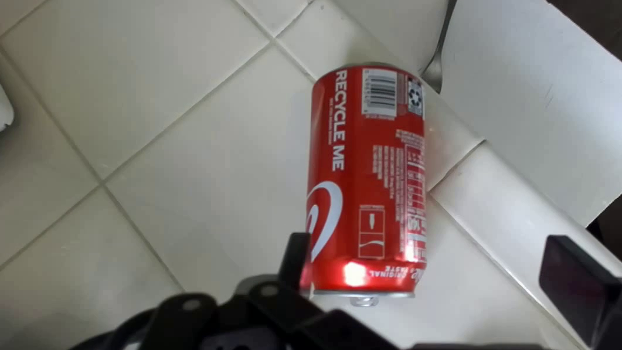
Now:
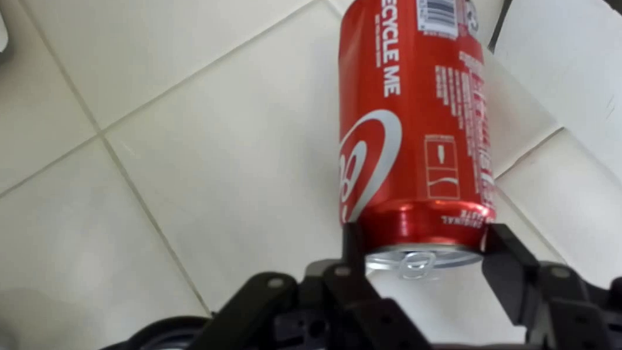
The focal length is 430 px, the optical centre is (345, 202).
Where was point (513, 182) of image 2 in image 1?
[444, 190]
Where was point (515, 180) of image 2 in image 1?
[446, 188]
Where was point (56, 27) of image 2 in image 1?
[51, 92]
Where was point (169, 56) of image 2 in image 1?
[149, 109]
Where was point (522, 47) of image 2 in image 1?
[466, 48]
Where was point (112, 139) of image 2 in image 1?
[113, 187]
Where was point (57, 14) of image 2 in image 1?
[50, 80]
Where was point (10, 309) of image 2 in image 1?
[52, 336]
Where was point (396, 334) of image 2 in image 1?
on the gripper
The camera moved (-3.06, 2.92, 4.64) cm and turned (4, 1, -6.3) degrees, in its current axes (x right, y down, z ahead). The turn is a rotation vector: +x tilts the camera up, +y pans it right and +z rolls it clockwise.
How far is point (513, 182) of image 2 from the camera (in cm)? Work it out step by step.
Match in image 1: (444, 190)
Lens distortion: small
Corrected for the turn = (444, 190) rotated by (-4, -1, 6.3) degrees = (435, 230)
Disparity in x = 435 − 513 = -78 px
Pixels from centre = 435 − 345 = 90 px
Depth = (focal length × move right − pixels from centre × move ahead) ÷ disparity = (430 × (-3.06) − 90 × 4.64) ÷ (-78) = (-1315.8 − 417.6) ÷ (-78) = -1733.4 ÷ (-78) = 22.2 cm
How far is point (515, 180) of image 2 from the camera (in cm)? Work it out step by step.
Match in image 1: (446, 188)
Lens distortion: small
Corrected for the turn = (446, 188) rotated by (-4, -1, 6.3) degrees = (438, 229)
Disparity in x = 438 − 515 = -77 px
Pixels from centre = 438 − 345 = 93 px
Depth = (focal length × move right − pixels from centre × move ahead) ÷ disparity = (430 × (-3.06) − 93 × 4.64) ÷ (-77) = (-1315.8 − 431.52) ÷ (-77) = -1747.32 ÷ (-77) = 22.7 cm
